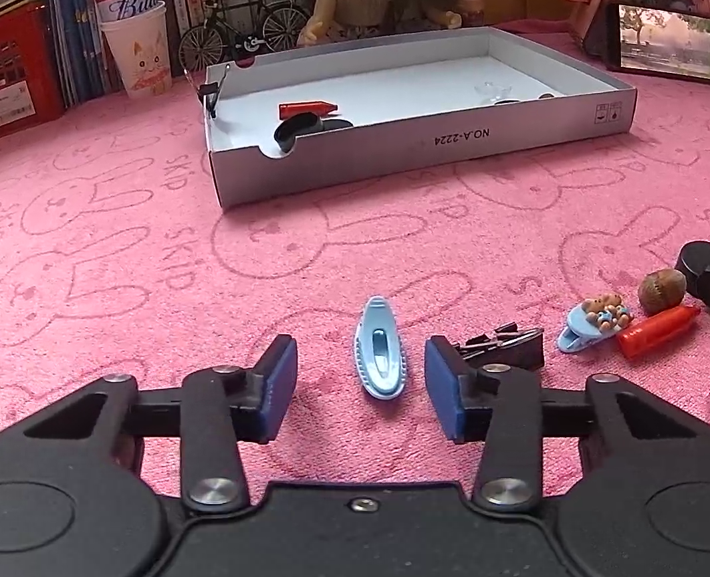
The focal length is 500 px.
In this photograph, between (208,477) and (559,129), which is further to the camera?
(559,129)

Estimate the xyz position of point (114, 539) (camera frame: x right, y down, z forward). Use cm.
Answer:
(-2.9, 3.2, 5.0)

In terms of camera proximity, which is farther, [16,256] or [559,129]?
[559,129]

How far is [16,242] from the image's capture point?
0.898ft

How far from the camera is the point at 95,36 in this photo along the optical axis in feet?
1.567

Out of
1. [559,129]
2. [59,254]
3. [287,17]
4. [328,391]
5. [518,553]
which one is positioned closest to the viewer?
[518,553]

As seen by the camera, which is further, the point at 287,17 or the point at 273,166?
the point at 287,17

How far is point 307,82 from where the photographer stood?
0.451 meters

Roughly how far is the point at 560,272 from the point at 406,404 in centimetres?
9.9

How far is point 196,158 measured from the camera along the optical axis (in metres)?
0.342

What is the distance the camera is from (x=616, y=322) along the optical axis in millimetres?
173

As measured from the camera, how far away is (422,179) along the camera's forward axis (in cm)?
28.7

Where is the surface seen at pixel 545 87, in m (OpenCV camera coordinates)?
(0.173, -0.178, 0.403)

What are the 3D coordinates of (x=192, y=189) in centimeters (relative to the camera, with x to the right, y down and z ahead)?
(-10.5, -6.2, 30.5)

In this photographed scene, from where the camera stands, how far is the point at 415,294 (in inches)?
8.35

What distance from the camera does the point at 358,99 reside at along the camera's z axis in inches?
15.83

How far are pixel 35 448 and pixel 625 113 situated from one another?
383 millimetres

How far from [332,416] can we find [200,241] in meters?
0.134

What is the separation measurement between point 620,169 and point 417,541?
0.299 meters

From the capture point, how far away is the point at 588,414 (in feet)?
0.298

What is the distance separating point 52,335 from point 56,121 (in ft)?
1.346

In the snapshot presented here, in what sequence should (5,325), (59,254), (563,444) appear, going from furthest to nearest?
1. (59,254)
2. (5,325)
3. (563,444)

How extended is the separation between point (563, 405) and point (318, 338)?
116 mm
